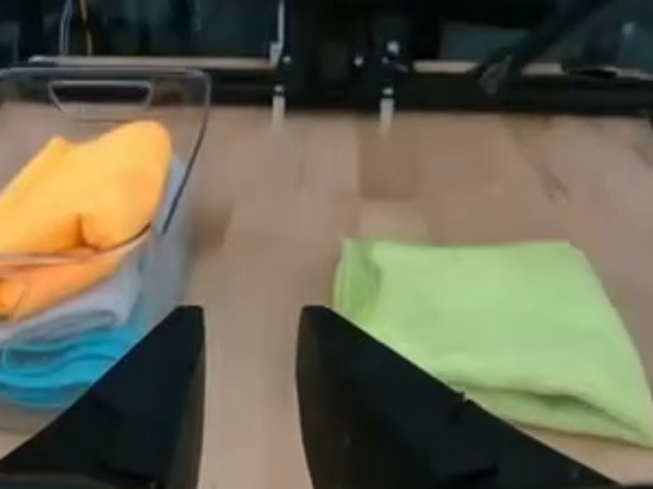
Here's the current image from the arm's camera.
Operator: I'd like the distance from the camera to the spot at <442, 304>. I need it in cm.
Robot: 43.2
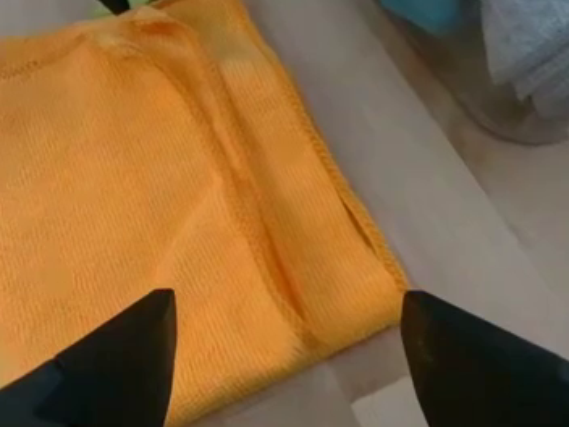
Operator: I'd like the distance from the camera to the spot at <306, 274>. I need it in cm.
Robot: 21.1
